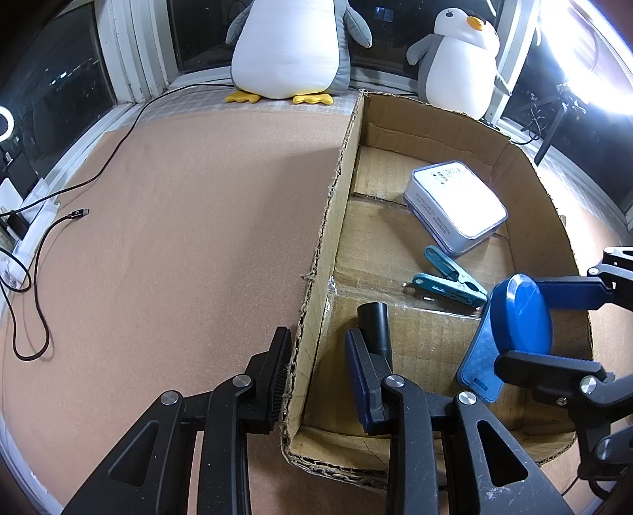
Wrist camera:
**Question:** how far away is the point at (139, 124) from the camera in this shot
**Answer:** Roughly 0.28 metres

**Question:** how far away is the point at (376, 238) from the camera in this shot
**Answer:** Roughly 0.17 metres

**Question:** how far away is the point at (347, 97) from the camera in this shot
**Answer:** Roughly 0.30 metres

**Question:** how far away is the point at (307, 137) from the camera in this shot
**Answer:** Roughly 0.23 metres

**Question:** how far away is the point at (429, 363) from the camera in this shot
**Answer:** Roughly 0.12 metres

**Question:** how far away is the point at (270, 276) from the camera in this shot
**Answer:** Roughly 0.15 metres

